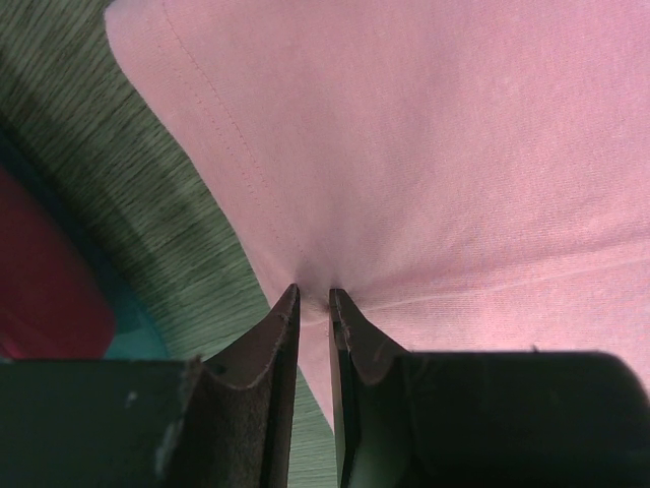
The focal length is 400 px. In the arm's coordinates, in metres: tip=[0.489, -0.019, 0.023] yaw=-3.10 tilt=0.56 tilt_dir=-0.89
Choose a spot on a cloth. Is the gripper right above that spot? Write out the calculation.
Cloth: pixel (434, 158)
Going straight down, the gripper lands at: (325, 283)
Gap right in the picture ≈ 0.036 m
Gap up in the picture ≈ 0.054 m
Picture right, in the arm's axes = (cos(yaw), sin(yaw)) = (cos(-3.10), sin(-3.10)) = (-0.999, -0.042)
Picture up, in the arm's axes = (-sin(yaw), cos(yaw)) = (0.042, -0.999)
Move = gap right · picture right + gap up · picture up = 0.036 · (-0.999, -0.042) + 0.054 · (0.042, -0.999) = (-0.034, -0.055) m
Target = tip + move = (0.489, -0.019) + (-0.034, -0.055) = (0.455, -0.074) m
Distance to move = √((-0.034)² + (-0.055)²) = 0.065 m
Lined up (within 0.02 m)? 0.065 ≥ 0.02, so no
